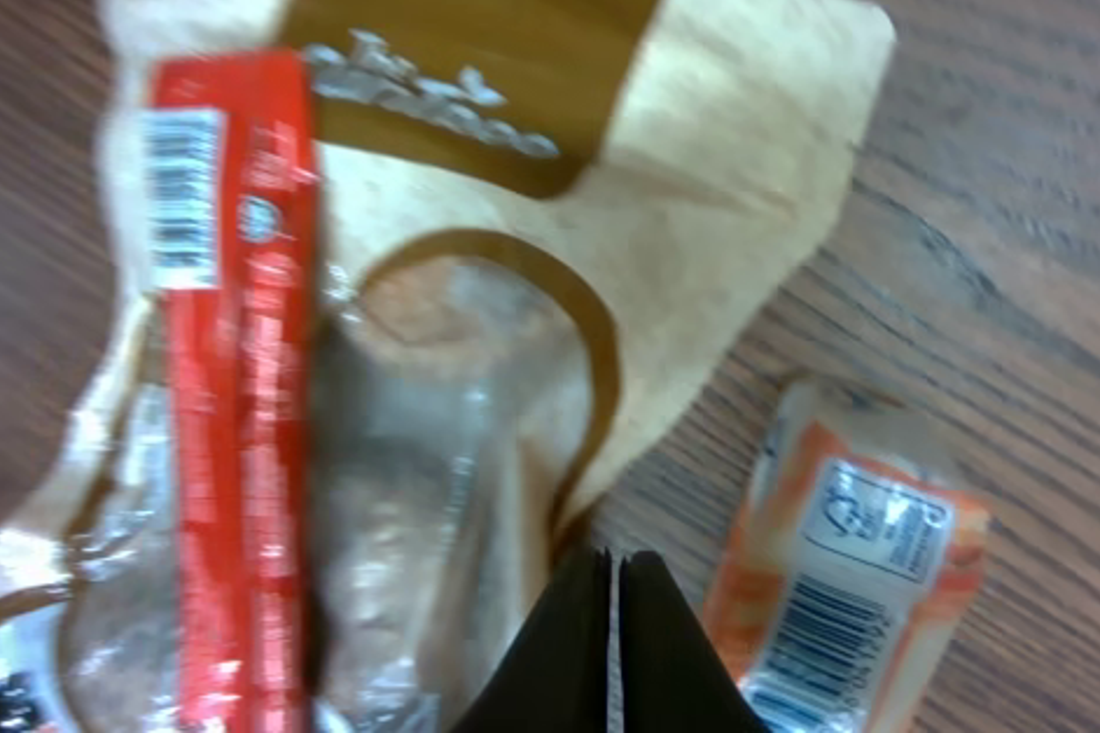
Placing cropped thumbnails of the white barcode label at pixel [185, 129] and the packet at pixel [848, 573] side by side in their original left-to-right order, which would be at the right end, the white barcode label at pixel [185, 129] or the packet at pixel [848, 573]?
the packet

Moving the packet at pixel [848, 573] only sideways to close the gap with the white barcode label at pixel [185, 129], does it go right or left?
left

